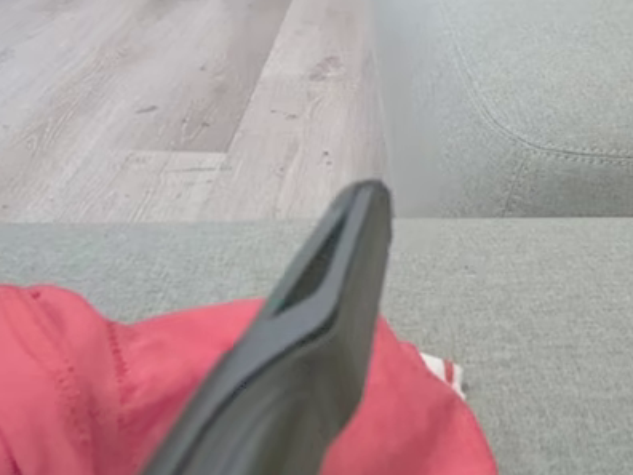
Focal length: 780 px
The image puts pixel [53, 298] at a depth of 21.6 centimeters.
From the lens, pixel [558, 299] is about 29.8 centimeters away.
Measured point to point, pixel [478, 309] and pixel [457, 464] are 10.7 centimeters apart.
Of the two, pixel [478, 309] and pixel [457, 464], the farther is pixel [478, 309].
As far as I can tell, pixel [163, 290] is 32.2 centimeters from the camera.
